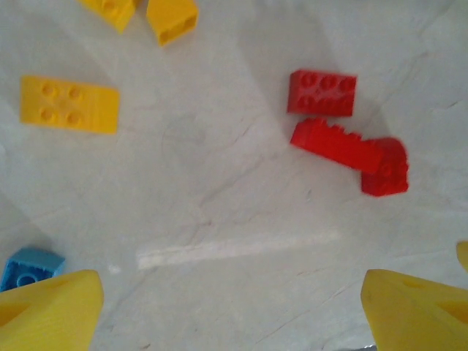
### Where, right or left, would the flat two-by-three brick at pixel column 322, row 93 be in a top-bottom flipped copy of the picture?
right

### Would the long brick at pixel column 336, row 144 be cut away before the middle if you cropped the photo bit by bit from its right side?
yes

